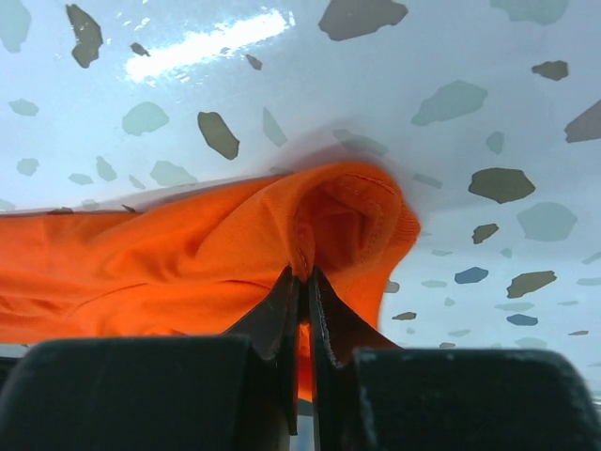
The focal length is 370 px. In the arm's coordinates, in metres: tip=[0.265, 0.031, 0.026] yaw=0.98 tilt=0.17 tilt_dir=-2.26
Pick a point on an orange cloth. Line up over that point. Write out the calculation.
Orange cloth: pixel (180, 268)
Where the gripper would land: (313, 233)
Offset right in the picture ≈ -0.061 m
Offset up in the picture ≈ -0.019 m
Picture right, in the arm's axes = (cos(yaw), sin(yaw)) = (cos(0.98), sin(0.98)) = (0.557, 0.830)
Picture up, in the arm's axes = (-sin(yaw), cos(yaw)) = (-0.830, 0.557)
Move = offset right * picture right + offset up * picture up = -0.061 * (0.557, 0.830) + (-0.019) * (-0.830, 0.557) = (-0.018, -0.061) m
New position = tip + move = (0.265, 0.031) + (-0.018, -0.061) = (0.247, -0.030) m
Length of the move = sqrt((-0.018)^2 + (-0.061)^2) = 0.064 m
Lined up before the move (within 0.02 m)? 0.064 >= 0.02, so no
